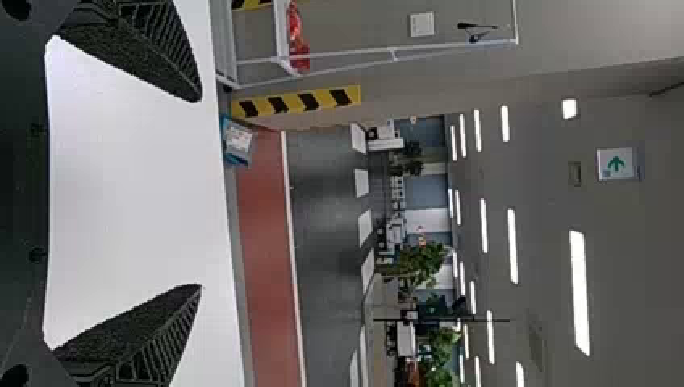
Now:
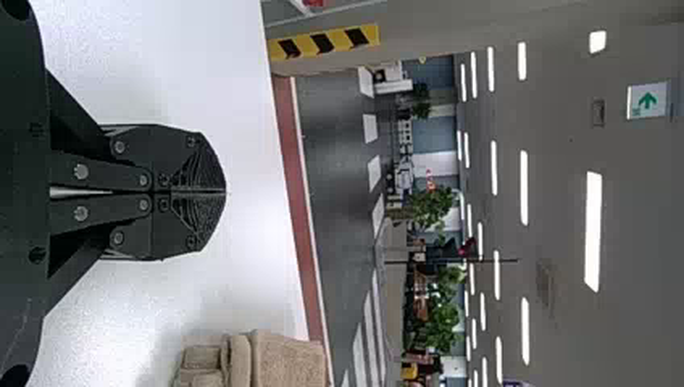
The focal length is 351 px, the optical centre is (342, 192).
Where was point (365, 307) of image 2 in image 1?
[351, 370]
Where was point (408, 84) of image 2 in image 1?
[400, 142]
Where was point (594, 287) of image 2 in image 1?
[586, 352]
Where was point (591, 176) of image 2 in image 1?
[574, 235]
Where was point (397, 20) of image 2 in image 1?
[377, 83]
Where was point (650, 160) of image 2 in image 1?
[626, 220]
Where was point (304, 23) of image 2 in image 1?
[292, 83]
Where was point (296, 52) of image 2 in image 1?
[284, 108]
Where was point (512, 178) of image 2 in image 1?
[501, 235]
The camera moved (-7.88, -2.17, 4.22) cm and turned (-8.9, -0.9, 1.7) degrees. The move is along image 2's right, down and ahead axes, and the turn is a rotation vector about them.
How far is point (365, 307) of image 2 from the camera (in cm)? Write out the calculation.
In image 1: (351, 370)
Lens distortion: small
Corrected for the turn = (351, 370) rotated by (8.9, 0.9, -1.7) degrees = (360, 306)
Disparity in x = 360 - 365 = -5 px, too small to triangulate
Depth ≈ 528.7 cm
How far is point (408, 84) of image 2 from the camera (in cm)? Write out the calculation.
In image 1: (400, 142)
Lens distortion: small
Corrected for the turn = (400, 142) rotated by (8.9, 0.9, -1.7) degrees = (405, 83)
Disparity in x = 405 - 408 = -3 px, too small to triangulate
Depth ≈ 846.5 cm
